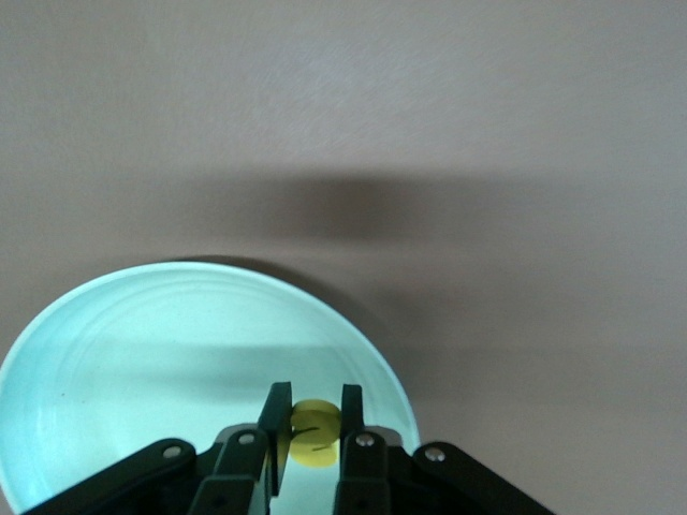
Prompt: At what distance from the camera does the green plate at (161, 354) appear? Tell me briefly.
Response: From where the picture was taken, the green plate at (161, 354) is about 20.4 cm away.

Prompt: From where this photo was taken, how far away is the small yellow letter at (313, 440)? Tell me briefly.
Response: The distance from the camera to the small yellow letter at (313, 440) is 14.0 cm.

Prompt: What's the distance to point (244, 273) from the camera position? Tell me briefly.
Response: Seen from the camera, point (244, 273) lies at a depth of 17.8 cm.

Prompt: Give the 3D distance separating point (535, 26) and the small yellow letter at (313, 440). Tell me briefly.
Response: The straight-line distance between point (535, 26) and the small yellow letter at (313, 440) is 18.1 cm.

Prompt: From the camera, how far is point (26, 120)? Tell me briefly.
Response: The camera is separated from point (26, 120) by 18.3 cm.

Prompt: Can you tell how far point (233, 322) is from the camera? Tell me briefly.
Response: The range from the camera to point (233, 322) is 19.8 cm.

Prompt: How far would I have to move to get from the green plate at (161, 354) to point (233, 322) in a straight line? Tell me briefly.
Response: distance from the green plate at (161, 354) to point (233, 322) is roughly 4.2 cm

Prompt: Distance from camera to point (169, 321): does it exceed 8.7 cm?
Response: yes

